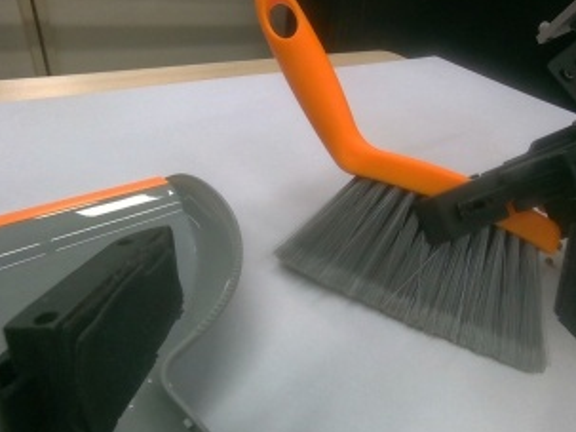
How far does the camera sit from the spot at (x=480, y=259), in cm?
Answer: Approximately 19.4cm.
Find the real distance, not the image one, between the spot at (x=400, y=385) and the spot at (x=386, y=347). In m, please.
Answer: Approximately 0.019m.
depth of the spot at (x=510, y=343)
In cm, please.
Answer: Approximately 19.2cm.
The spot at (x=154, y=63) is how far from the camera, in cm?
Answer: Approximately 150.5cm.
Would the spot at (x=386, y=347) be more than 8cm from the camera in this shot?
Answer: Yes.
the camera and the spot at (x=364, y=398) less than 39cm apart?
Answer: Yes.
